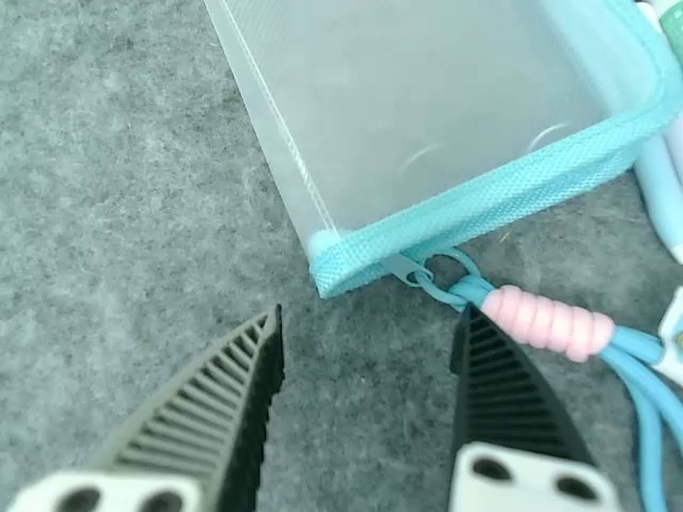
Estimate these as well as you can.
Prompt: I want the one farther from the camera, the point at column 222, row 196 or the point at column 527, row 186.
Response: the point at column 222, row 196

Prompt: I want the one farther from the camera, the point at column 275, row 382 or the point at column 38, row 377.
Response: the point at column 38, row 377

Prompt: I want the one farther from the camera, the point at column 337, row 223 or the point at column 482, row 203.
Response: the point at column 337, row 223

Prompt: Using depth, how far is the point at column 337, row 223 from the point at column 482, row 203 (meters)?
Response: 0.049 metres

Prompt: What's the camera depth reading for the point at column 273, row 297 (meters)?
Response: 0.156 metres

